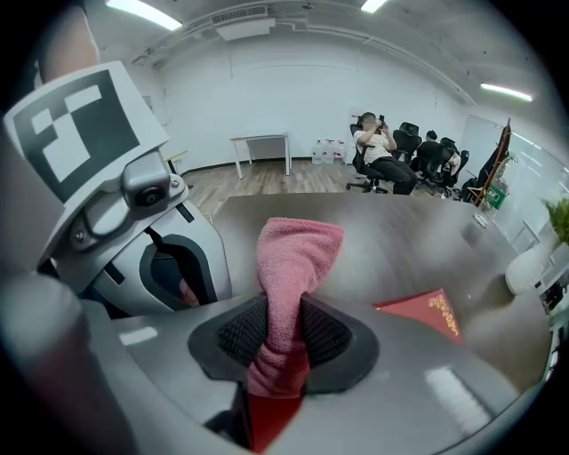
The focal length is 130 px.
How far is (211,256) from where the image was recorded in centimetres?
9.8

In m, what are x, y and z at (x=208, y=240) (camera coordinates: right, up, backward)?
(-0.062, -0.009, -0.100)

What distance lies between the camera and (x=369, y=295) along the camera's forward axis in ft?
0.516

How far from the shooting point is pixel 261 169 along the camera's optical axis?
257.4 centimetres

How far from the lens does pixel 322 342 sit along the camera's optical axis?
0.066 meters

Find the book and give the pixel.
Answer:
(423, 311)

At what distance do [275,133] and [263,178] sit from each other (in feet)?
2.550

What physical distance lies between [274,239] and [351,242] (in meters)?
0.172

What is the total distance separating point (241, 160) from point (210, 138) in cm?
91.1

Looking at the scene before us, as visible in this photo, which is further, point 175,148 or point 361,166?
point 175,148

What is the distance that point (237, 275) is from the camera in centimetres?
19.3

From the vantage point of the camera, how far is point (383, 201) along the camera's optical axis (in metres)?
0.326

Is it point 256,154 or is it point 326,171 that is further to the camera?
point 256,154

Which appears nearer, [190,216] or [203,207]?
[190,216]

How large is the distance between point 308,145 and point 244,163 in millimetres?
1505

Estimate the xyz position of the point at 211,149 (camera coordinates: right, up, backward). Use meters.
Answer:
(-1.741, 1.866, -2.662)

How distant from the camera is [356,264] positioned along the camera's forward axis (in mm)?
196

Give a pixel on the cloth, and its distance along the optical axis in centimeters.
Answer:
(292, 263), 10.4 centimeters

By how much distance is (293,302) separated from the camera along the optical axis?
9.3cm
